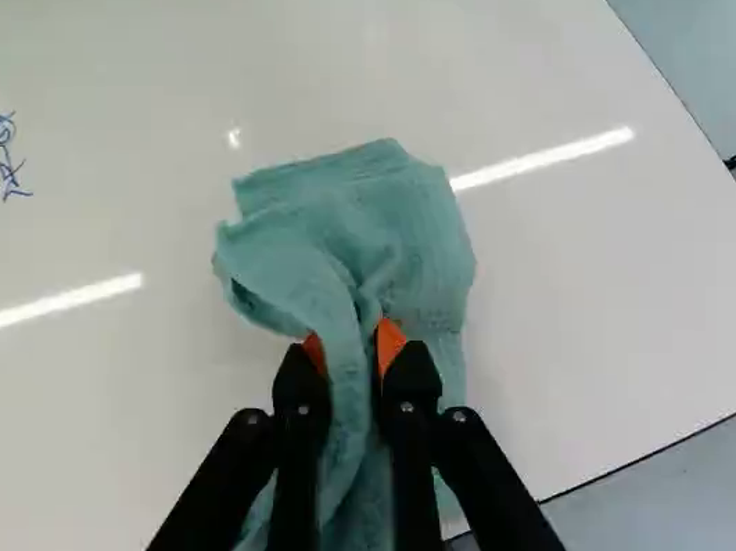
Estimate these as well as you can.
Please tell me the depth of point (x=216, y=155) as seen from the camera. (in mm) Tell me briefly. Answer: Roughly 262 mm.
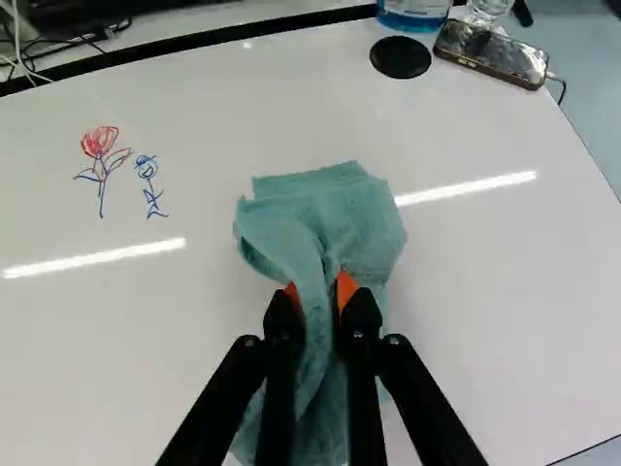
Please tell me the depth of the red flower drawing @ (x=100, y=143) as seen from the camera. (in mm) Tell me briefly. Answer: Roughly 303 mm.
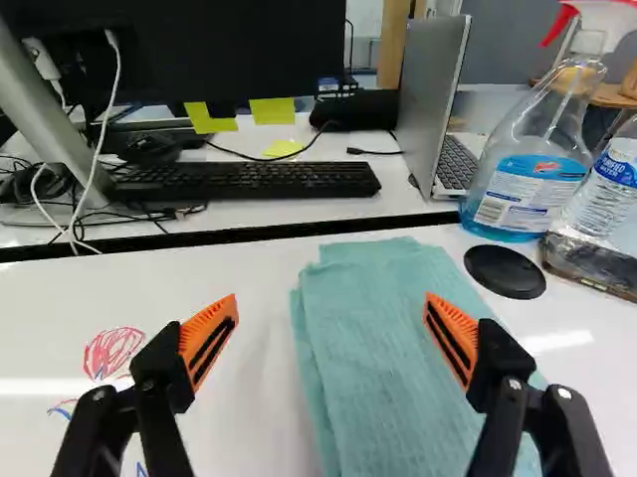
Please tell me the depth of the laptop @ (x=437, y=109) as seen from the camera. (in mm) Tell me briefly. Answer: Roughly 333 mm.
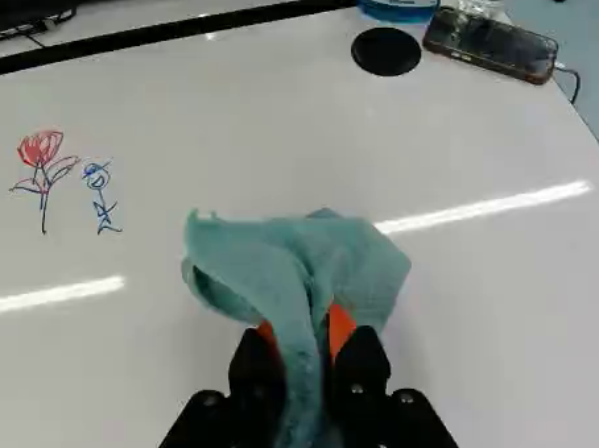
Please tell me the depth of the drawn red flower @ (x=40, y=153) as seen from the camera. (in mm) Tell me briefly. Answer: Roughly 377 mm.
